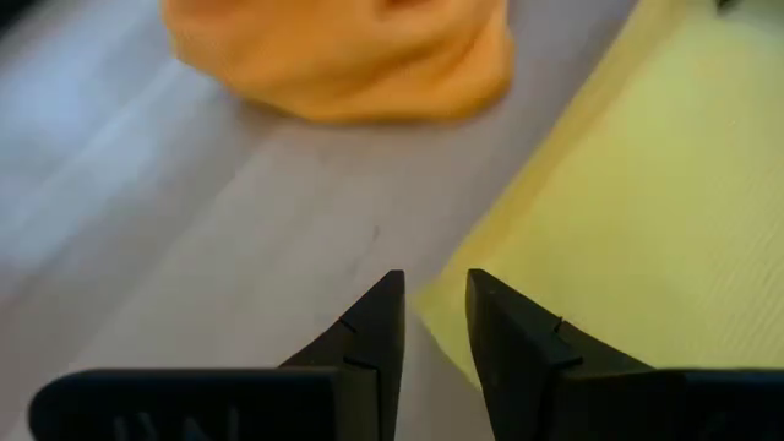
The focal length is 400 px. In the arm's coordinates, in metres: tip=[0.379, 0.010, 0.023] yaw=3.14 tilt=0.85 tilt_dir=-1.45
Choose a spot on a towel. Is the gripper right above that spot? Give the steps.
Towel: at (431, 304)
Where the gripper would land: (437, 320)
Offset right in the image ≈ -0.002 m
Offset up in the image ≈ 0.006 m
Image right, in the arm's axes = (cos(yaw), sin(yaw)) = (cos(3.14), sin(3.14)) = (-1.000, 0.002)
Image up, in the arm's axes = (-sin(yaw), cos(yaw)) = (-0.002, -1.000)
Move = offset right × image right + offset up × image up = -0.002 × (-1.000, 0.002) + 0.006 × (-0.002, -1.000) = (0.002, -0.006) m
Target = tip + move = (0.379, 0.010) + (0.002, -0.006) = (0.381, 0.004) m
Distance to move = √(0.002² + (-0.006)²) = 0.006 m
Lined up (within 0.02 m)? 0.006 < 0.02, so yes
